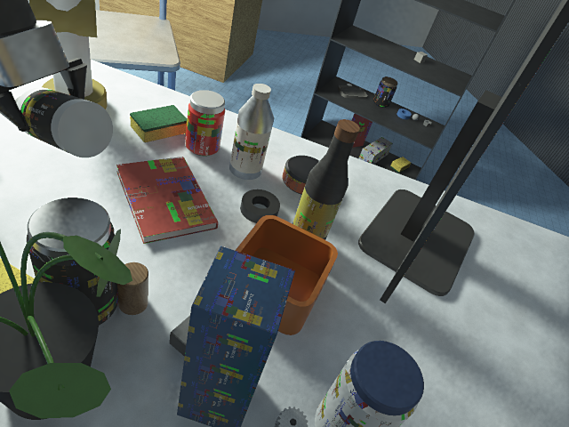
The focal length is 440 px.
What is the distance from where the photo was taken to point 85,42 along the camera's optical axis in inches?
30.50

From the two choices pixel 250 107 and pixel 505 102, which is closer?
pixel 505 102

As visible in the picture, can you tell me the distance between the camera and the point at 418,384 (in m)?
0.429

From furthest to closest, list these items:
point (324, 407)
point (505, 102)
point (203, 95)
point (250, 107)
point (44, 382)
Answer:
point (203, 95)
point (250, 107)
point (324, 407)
point (505, 102)
point (44, 382)

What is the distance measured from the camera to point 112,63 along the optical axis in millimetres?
1488

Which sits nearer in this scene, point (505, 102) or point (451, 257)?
point (505, 102)

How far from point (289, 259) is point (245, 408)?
0.283m

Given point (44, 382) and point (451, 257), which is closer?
point (44, 382)

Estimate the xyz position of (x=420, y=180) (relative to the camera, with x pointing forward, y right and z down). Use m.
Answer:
(2.214, 0.682, -0.168)

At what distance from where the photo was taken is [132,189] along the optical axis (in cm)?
71.2

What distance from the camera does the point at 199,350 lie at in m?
0.392

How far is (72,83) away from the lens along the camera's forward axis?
50.7 centimetres

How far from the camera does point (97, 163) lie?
76.2 cm

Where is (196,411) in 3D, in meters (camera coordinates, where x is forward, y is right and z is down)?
(0.477, -0.096, 0.214)

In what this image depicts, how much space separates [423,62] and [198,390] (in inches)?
72.24

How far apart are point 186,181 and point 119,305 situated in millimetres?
258

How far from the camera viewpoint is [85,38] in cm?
77.2

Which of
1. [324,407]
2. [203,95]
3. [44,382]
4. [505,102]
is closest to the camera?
[44,382]

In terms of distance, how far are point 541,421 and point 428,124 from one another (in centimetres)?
165.1

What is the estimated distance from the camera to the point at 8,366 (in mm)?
392

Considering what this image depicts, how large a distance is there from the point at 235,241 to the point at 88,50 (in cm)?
44.5

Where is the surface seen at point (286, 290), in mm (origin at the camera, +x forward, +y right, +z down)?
(382, 2, 67)
